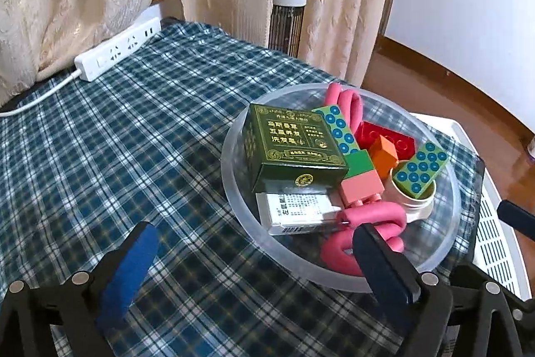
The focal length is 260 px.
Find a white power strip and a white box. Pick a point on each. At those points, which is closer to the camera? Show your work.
White power strip: at (118, 49), depth ≈ 37.0 cm
White box: at (299, 213), depth ≈ 17.5 cm
Compare the depths: 17.5 < 37.0
Closer to the camera: white box
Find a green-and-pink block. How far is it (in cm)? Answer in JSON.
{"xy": [361, 180], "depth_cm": 18.3}
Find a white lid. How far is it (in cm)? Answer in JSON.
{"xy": [413, 203], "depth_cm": 18.6}
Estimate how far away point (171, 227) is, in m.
0.193
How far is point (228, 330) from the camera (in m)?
0.143
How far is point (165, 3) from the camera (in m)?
0.500
